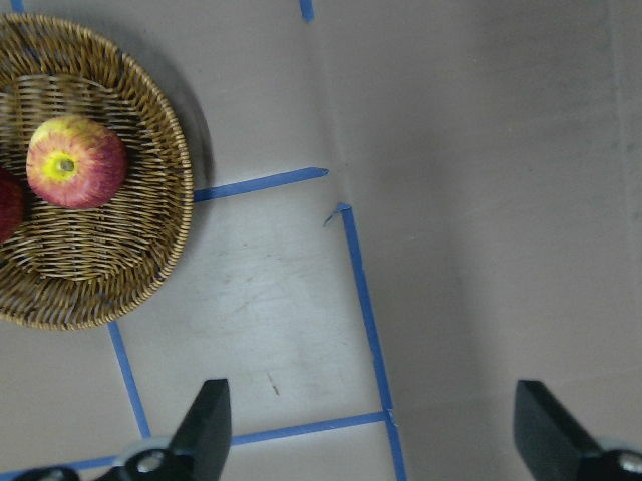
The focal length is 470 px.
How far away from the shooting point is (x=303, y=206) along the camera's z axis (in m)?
0.40

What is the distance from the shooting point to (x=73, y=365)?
439mm

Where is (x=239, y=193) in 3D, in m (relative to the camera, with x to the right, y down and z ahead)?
(-0.078, -0.040, 0.402)

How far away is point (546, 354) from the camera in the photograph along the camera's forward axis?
0.42 meters

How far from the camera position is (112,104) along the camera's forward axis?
388 millimetres

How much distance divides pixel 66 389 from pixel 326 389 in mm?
248

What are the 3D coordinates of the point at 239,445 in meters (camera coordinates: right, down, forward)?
(-0.087, 0.197, 0.448)

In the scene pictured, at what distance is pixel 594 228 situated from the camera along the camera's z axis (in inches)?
15.64

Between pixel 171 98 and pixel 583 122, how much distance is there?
1.111ft

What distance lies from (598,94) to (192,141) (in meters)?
0.33

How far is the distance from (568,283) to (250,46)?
0.34 m

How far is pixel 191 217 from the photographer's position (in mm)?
408

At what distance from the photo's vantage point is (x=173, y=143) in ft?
1.21

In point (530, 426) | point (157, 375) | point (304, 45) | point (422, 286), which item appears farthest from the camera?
point (157, 375)

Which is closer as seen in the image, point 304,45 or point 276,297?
point 304,45

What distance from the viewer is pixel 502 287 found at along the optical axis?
409 millimetres

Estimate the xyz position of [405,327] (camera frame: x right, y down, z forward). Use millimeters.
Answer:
(68, 78, 419)

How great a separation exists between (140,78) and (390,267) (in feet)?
0.82

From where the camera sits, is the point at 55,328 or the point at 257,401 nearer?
the point at 55,328

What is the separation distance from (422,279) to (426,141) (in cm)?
11.8

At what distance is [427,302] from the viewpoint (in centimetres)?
41.4

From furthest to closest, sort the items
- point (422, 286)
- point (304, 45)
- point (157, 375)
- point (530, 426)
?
point (157, 375)
point (422, 286)
point (304, 45)
point (530, 426)
